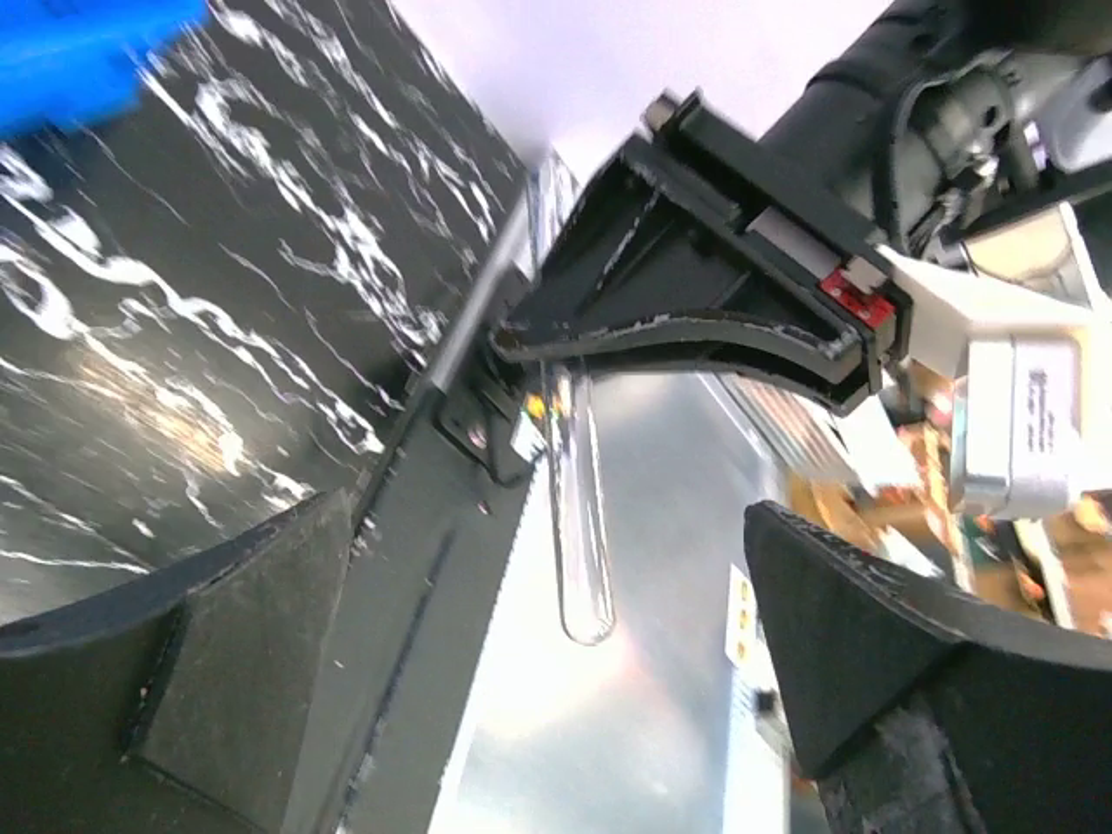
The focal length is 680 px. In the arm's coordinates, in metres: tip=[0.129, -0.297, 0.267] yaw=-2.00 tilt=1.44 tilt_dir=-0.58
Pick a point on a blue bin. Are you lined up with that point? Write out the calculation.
Blue bin: pixel (72, 52)
Spot straight below the gripper: (110, 646)
Error right in the picture ~ -0.109 m
Error up in the picture ~ 0.213 m
Picture right, in the arm's axes = (cos(yaw), sin(yaw)) = (cos(-2.00), sin(-2.00)) = (-0.416, -0.909)
Picture up, in the arm's axes = (-sin(yaw), cos(yaw)) = (0.909, -0.416)
Move = error right * picture right + error up * picture up = -0.109 * (-0.416, -0.909) + 0.213 * (0.909, -0.416) = (0.239, 0.010) m
Goal = tip + move = (0.129, -0.297) + (0.239, 0.010) = (0.368, -0.287) m
Length of the move = sqrt(0.239**2 + 0.010**2) = 0.239 m
Lined up (within 0.02 m)? 0.239 >= 0.02, so no
